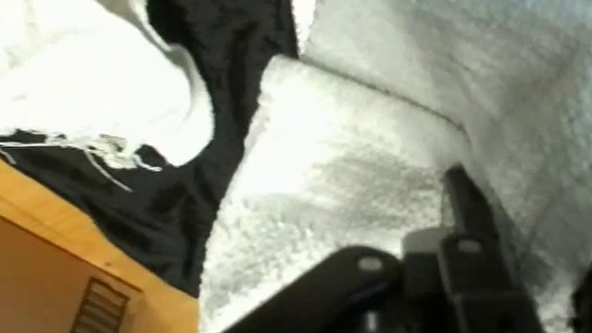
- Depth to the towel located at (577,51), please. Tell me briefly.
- About 13.8 centimeters.
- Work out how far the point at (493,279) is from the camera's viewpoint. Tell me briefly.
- Around 11.6 centimeters.
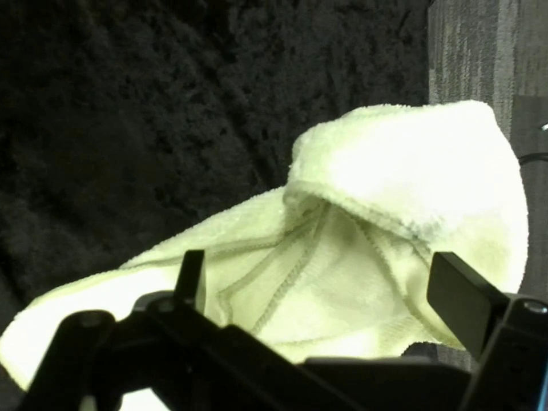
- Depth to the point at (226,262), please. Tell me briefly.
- About 21.6 centimeters.
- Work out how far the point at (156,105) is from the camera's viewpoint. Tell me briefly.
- Around 21.7 centimeters.
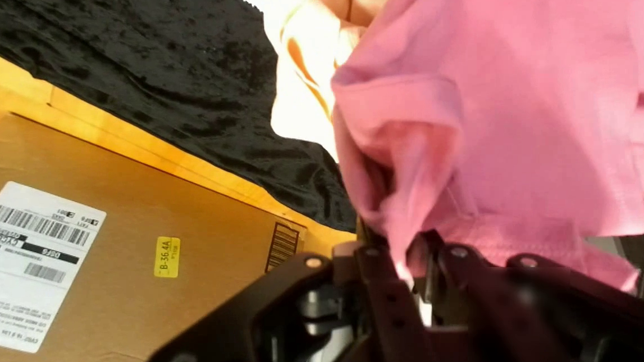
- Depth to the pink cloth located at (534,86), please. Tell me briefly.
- About 18.4 centimeters.
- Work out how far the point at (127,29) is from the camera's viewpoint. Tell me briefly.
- Around 35.7 centimeters.
